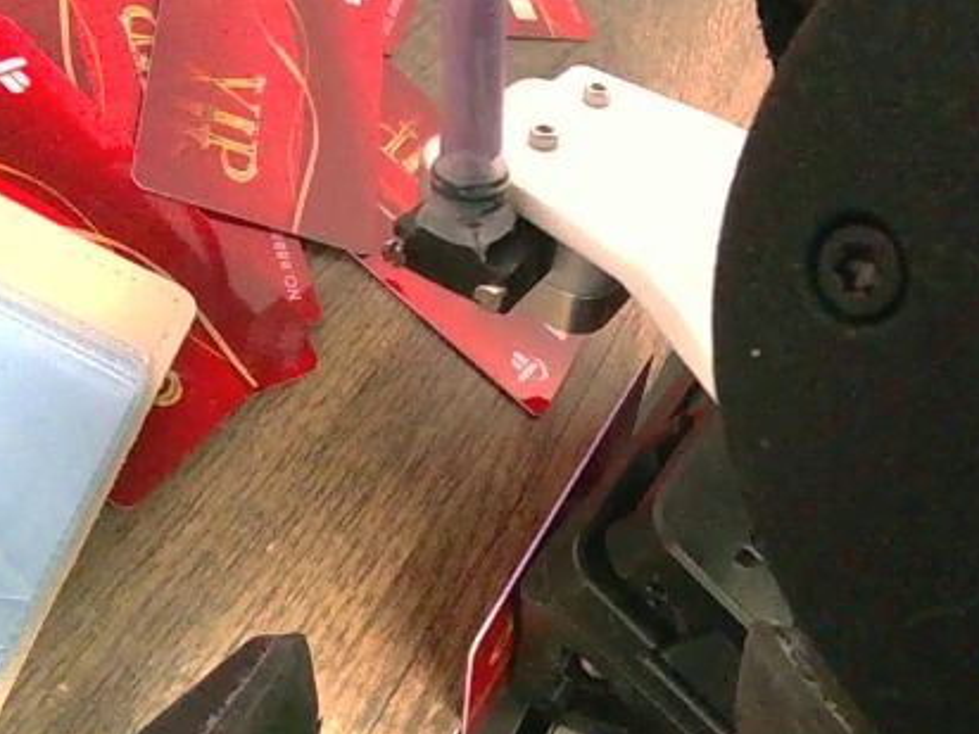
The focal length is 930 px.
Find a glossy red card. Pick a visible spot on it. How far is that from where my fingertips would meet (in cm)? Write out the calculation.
Where the fingertips would meet: pixel (528, 686), depth ≈ 9.5 cm
Glossy red card: pixel (262, 108), depth ≈ 20.9 cm
Ahead = object depth − fingertip depth = 20.9 − 9.5 = 11.4 cm
Right of the fingertips ≈ -5.9 cm
Down from the fingertips ≈ -8.8 cm
Total distance = √(ahead² + right² + down²) = √(11.4² + (-5.9)² + (-8.8)²) = 15.6 cm
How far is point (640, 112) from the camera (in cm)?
16.0
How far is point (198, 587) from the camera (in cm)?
16.6
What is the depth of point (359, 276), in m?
0.210
